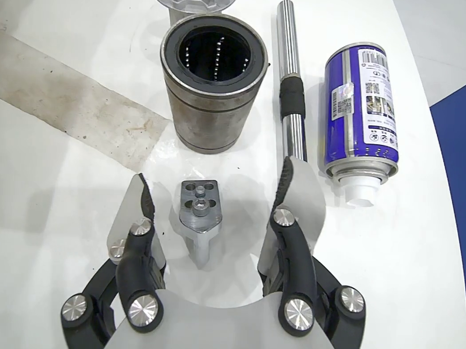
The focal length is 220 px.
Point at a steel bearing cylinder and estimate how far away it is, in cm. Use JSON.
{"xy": [213, 84], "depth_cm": 9.8}
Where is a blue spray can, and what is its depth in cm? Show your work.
Location: (361, 113)
Endpoints: (325, 122), (396, 125)
Size in the image = sqrt((396 - 325)^2 + (125 - 122)^2) = 71 px
Actual size ≈ 4.3 cm
Distance from the camera = focal length * actual size / size in the image = 220 * 4.3 / 71 = 13.3 cm
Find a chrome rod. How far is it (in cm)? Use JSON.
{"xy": [291, 78], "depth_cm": 16.2}
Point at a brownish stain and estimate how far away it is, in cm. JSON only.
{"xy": [73, 103], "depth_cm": 15.9}
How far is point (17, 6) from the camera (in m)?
0.18
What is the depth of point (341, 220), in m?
0.15
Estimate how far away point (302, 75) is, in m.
0.18
